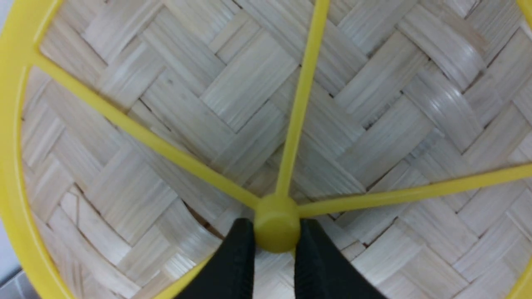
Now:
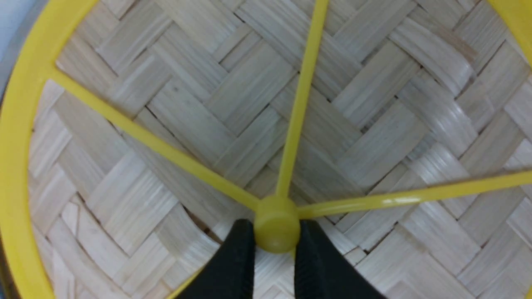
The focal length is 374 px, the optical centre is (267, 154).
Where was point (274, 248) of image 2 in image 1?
moved
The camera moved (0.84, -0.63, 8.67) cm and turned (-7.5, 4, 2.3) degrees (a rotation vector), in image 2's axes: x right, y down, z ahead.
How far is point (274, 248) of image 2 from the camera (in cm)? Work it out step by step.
In image 1: it moved, so can't triangulate
Depth ~ 11.2 cm
